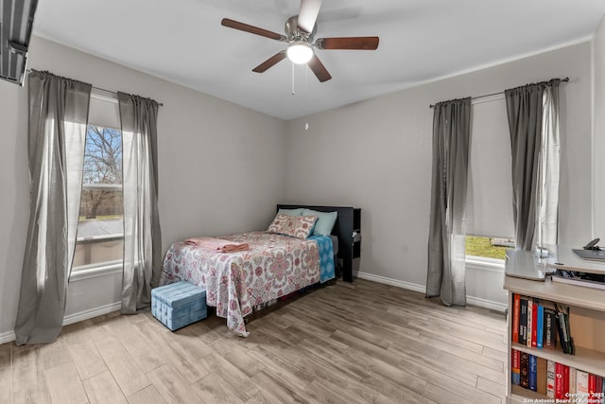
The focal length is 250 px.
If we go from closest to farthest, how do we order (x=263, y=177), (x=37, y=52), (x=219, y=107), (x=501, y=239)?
(x=37, y=52), (x=501, y=239), (x=219, y=107), (x=263, y=177)

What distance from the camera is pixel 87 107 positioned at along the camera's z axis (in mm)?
2357

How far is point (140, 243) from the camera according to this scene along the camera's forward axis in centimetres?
265

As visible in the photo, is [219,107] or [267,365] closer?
[267,365]

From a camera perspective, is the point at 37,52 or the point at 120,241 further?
the point at 120,241

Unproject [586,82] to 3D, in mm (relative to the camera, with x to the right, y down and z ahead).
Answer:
(2543, -1066, 2197)

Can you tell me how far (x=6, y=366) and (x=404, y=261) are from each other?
3828 mm

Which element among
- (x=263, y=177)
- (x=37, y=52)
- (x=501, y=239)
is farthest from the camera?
(x=263, y=177)

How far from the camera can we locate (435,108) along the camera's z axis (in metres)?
2.95

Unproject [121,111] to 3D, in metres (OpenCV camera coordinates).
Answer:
(-1.90, -0.95, 2.58)

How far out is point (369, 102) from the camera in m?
3.57

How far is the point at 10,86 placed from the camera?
6.66 feet

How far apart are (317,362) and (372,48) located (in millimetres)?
2360

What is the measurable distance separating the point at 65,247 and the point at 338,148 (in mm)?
3425

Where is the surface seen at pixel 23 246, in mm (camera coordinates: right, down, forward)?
(-2399, 382, 2107)

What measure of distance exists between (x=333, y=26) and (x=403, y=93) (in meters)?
1.64

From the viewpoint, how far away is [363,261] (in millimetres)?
3668

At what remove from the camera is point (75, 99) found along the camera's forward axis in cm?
230

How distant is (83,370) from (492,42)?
426 centimetres

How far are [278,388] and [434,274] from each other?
2187 millimetres

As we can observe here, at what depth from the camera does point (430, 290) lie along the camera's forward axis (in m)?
2.92

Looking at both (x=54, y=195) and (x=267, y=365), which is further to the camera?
(x=54, y=195)

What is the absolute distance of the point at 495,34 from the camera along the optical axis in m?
2.14
